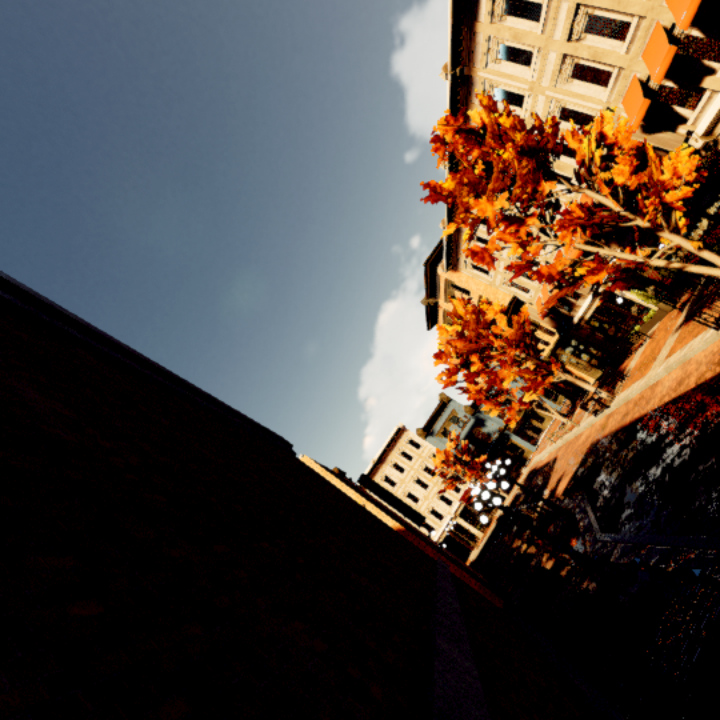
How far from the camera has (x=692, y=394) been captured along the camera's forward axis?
43.0 feet

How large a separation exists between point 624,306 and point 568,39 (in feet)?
49.2

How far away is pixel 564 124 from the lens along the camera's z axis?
18658 millimetres

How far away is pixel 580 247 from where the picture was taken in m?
15.1

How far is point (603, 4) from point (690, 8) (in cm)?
281

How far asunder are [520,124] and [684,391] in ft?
33.0

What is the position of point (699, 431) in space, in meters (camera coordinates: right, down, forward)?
(8.75, 1.86, 11.08)

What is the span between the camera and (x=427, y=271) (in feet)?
112

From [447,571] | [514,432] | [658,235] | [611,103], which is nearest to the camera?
[447,571]

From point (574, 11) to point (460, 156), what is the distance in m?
6.09

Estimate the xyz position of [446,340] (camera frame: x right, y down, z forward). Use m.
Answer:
(4.97, -1.04, 24.53)

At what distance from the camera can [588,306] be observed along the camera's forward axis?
26810 mm

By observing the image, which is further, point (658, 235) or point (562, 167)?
point (562, 167)

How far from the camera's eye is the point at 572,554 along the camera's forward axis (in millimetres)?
11254

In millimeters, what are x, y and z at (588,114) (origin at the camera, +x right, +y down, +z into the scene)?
(9151, -9742, 17709)

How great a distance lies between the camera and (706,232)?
1884 centimetres

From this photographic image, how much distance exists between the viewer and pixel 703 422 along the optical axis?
1120 centimetres

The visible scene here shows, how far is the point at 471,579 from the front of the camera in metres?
19.3

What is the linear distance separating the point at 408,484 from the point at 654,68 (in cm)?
3936

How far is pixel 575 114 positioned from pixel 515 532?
22.6 meters

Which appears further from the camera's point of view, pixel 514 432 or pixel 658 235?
pixel 514 432

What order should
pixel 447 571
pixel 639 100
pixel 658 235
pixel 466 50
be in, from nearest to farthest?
pixel 447 571
pixel 658 235
pixel 639 100
pixel 466 50
